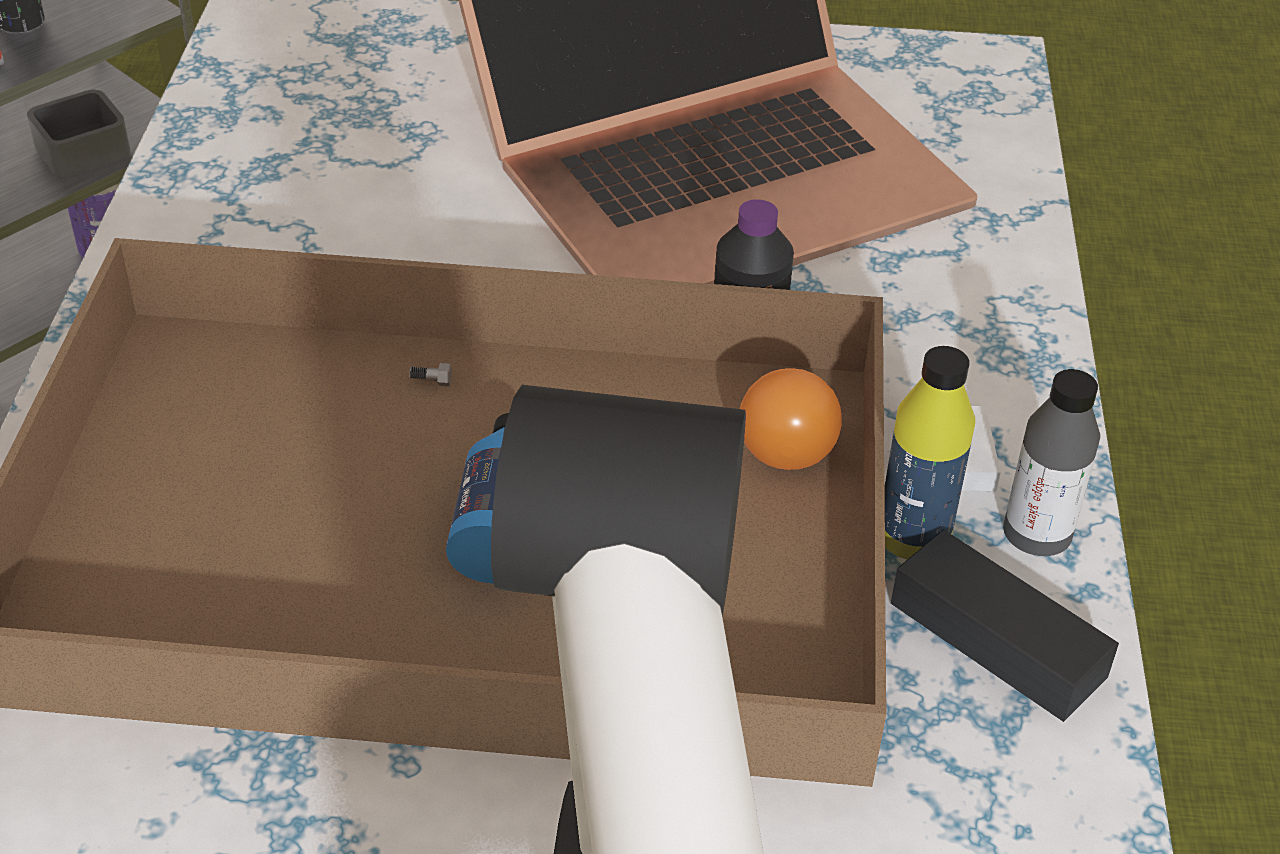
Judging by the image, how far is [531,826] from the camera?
1119 millimetres

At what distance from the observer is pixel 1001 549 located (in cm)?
129.8

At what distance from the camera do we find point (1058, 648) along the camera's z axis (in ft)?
3.878

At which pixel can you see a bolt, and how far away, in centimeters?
(433,373), 139.9 centimeters

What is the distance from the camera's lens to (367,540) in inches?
50.60

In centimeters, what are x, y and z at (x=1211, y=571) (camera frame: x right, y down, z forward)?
(70.1, 17.7, 221.5)

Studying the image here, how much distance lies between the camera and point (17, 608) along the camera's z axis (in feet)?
4.041

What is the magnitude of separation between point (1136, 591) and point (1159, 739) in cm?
22.1

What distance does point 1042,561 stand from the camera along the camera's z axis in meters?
1.291

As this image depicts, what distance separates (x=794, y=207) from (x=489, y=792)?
2.120 ft

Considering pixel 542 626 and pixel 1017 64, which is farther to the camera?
pixel 1017 64

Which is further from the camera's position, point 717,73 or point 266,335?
point 717,73

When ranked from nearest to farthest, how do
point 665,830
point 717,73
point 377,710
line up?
point 665,830
point 377,710
point 717,73

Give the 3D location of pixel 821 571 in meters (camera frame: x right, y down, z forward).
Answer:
(0.128, 0.102, 1.274)

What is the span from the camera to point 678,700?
54.7cm

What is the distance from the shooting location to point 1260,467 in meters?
2.350

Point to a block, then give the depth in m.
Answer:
[1004, 624], 1.196 m

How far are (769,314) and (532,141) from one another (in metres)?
0.343

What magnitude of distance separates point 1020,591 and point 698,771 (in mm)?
718
